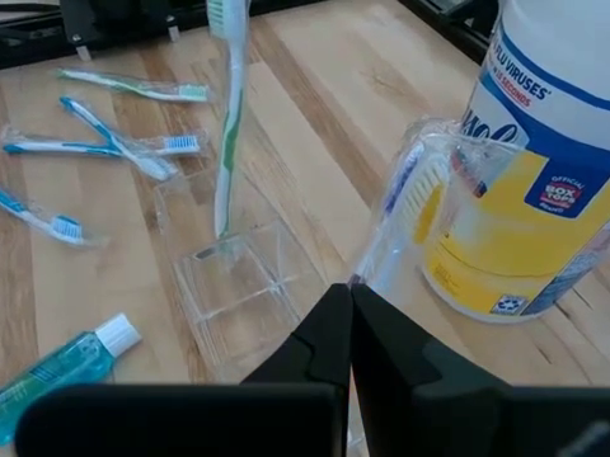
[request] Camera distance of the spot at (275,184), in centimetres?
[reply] 36.5 cm
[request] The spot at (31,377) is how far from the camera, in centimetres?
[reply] 24.4 cm
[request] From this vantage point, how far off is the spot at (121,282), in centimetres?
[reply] 30.5 cm
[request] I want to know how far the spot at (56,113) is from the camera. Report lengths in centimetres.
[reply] 42.2 cm
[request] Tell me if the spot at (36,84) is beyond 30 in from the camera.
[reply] No
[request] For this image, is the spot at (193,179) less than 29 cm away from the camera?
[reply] No
